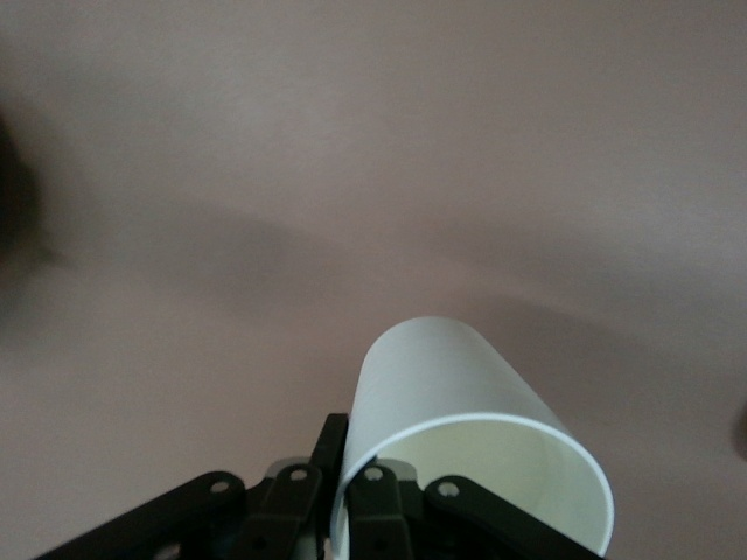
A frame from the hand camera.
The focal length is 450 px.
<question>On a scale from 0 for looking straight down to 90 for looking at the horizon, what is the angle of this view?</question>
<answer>14°</answer>
